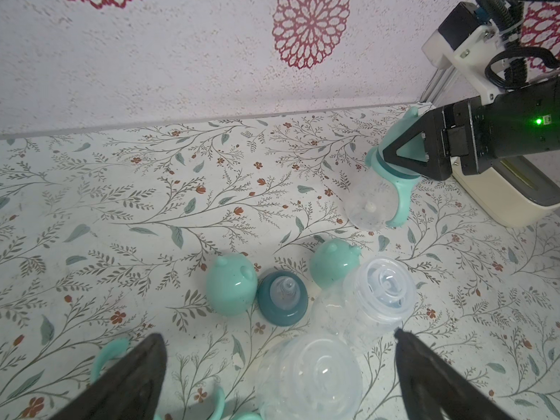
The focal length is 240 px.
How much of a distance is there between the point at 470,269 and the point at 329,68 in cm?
48.1

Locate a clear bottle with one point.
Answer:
(309, 375)

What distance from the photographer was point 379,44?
561mm

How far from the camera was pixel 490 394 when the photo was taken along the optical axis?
29.3 centimetres

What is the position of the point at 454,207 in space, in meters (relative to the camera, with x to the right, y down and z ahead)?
(0.345, -0.005, 0.468)

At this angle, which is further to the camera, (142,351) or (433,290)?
(433,290)

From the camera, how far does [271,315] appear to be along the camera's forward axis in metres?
0.291

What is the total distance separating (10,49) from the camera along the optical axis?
1.179 ft

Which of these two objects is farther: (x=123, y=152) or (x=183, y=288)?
(x=123, y=152)

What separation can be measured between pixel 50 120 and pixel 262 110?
1.302 feet

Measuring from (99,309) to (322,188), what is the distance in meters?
0.356

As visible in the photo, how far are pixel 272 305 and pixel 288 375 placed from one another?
0.129 metres

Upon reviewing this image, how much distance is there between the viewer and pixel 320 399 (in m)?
0.151

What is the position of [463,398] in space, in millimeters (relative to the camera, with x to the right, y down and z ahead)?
(49, 47, 63)

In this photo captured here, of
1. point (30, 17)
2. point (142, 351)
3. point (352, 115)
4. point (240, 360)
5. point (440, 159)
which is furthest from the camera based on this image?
point (352, 115)

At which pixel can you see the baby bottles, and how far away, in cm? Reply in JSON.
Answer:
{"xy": [368, 206], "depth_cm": 37.0}

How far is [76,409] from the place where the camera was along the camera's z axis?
0.205 feet

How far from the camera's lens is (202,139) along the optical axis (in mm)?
469

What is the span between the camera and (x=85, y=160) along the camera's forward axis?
404mm
